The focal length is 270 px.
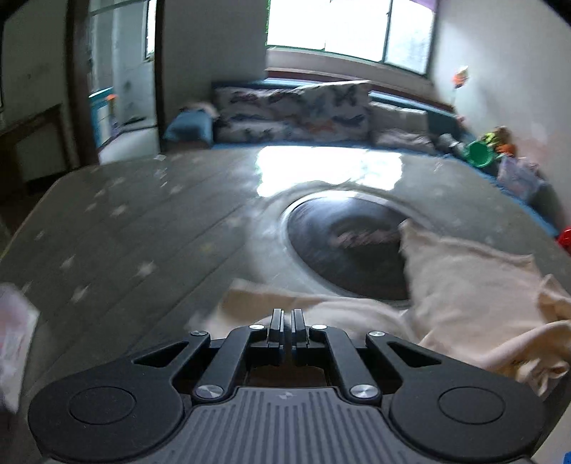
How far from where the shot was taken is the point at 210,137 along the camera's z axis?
4.198ft

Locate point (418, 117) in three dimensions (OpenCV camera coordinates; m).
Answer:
(1.077, -1.087, 1.767)

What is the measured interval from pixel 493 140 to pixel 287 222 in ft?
7.89

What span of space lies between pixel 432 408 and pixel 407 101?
243.8cm

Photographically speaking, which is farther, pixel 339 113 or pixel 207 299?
pixel 339 113

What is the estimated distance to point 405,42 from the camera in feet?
6.67

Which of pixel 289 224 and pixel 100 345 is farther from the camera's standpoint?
pixel 289 224

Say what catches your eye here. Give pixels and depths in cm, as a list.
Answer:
- round dark plate (343, 250): 31.5 cm
- cream garment (464, 286): 27.9 cm

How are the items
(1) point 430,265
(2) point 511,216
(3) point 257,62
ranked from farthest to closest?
(3) point 257,62, (2) point 511,216, (1) point 430,265

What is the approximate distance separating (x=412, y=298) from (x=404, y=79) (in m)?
2.97

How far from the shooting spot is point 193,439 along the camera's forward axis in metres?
0.04

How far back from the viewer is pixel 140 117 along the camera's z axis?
3.14 meters

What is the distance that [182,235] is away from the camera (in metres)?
0.31

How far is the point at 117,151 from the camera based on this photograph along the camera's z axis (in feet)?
7.30

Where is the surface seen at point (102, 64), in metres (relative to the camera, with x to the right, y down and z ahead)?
(-2.559, -2.598, 2.298)

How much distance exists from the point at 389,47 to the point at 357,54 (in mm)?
415

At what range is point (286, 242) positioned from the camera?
31.5 centimetres

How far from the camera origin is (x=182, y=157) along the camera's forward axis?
49.8 cm
